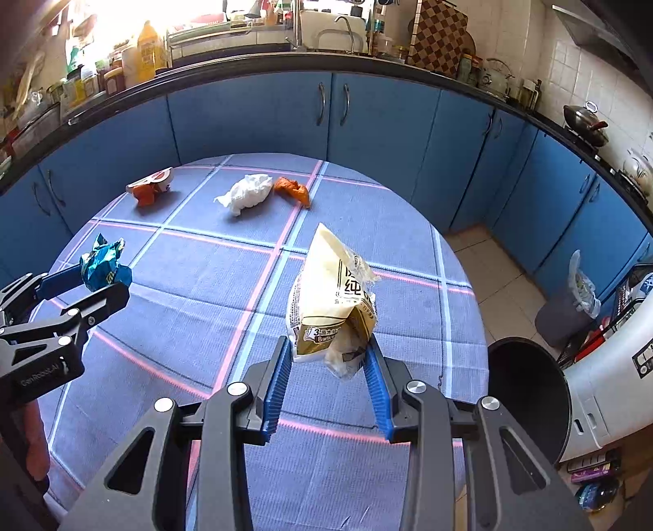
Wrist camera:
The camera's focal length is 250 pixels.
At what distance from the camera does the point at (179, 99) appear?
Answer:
Around 34.8 centimetres.
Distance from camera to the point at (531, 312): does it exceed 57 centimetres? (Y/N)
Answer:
Y
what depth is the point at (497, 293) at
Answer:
It's roughly 101.6 centimetres from the lens.
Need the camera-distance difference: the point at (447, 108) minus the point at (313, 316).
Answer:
The point at (447, 108) is 51.5 centimetres farther back.
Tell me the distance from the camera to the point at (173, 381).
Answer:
Approximately 15.7 centimetres.
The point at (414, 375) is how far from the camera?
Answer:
17.5 centimetres from the camera.
